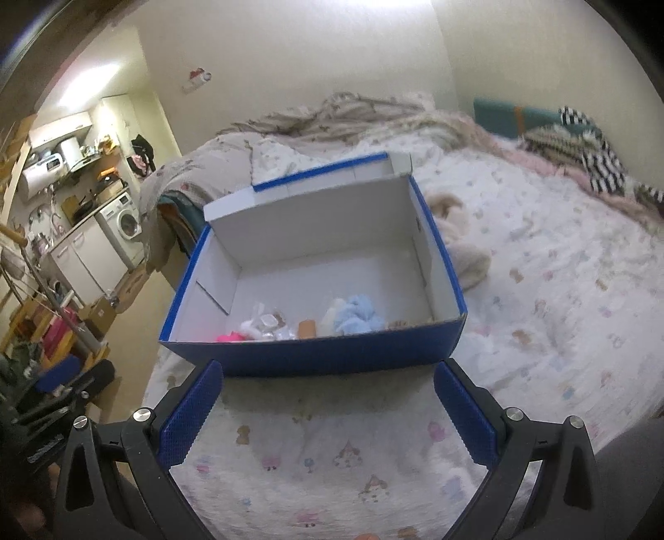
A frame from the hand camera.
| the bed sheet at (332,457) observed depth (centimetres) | 22.3 |
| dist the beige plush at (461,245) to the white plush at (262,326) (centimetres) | 30.4 |
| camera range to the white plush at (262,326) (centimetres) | 34.0 |
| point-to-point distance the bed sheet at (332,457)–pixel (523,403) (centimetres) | 21.6 |
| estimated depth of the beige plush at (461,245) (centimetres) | 33.1 |
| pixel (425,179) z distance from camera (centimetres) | 70.9 |
